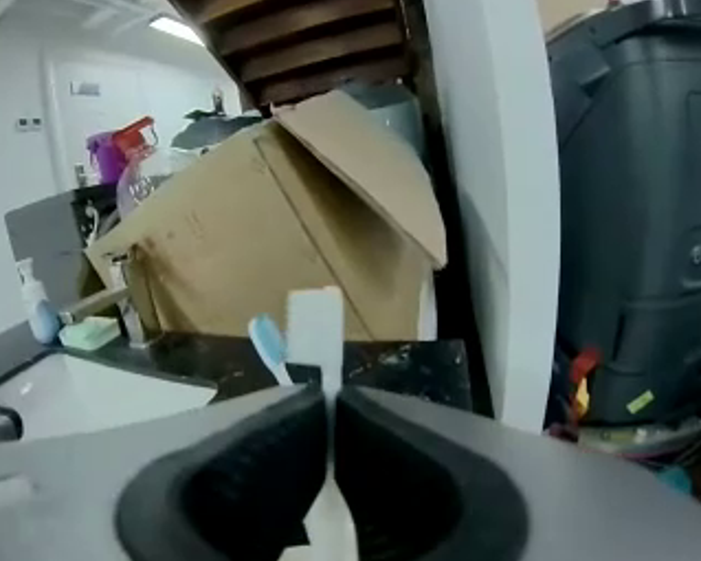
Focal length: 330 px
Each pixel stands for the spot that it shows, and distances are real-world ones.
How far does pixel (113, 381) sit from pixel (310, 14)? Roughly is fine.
around 81 inches
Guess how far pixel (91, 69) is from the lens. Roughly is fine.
around 79 inches
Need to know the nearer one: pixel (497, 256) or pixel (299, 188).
pixel (299, 188)
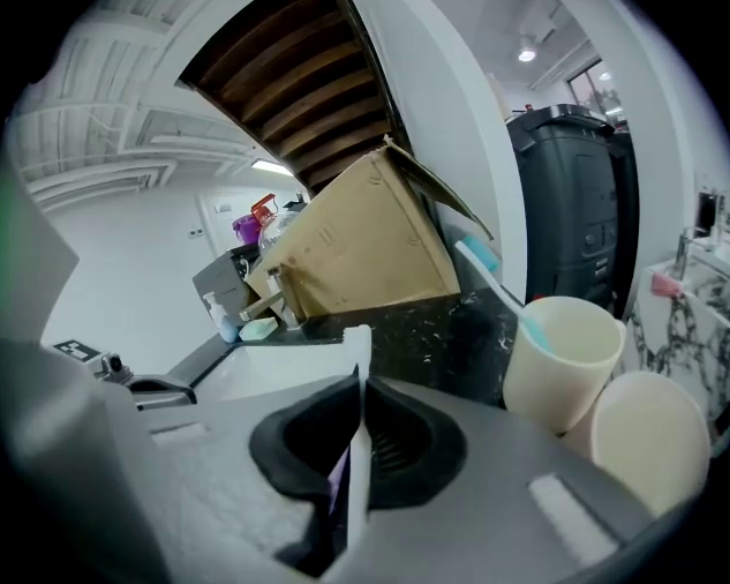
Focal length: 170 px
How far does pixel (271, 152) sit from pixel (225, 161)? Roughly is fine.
around 44 inches
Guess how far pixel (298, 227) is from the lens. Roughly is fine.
around 13 inches
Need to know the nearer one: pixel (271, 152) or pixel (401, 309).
pixel (401, 309)
